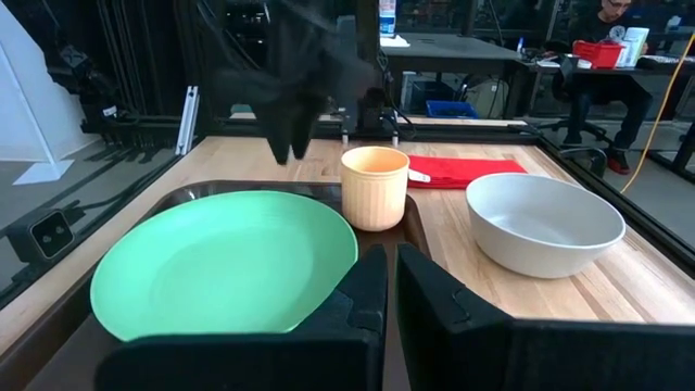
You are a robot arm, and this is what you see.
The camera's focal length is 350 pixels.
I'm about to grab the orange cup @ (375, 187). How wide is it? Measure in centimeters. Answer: Looks like 8.1 cm.
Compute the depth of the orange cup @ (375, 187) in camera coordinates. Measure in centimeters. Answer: Close to 41.6 cm.
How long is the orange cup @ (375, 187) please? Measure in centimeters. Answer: About 11.5 cm, I think.
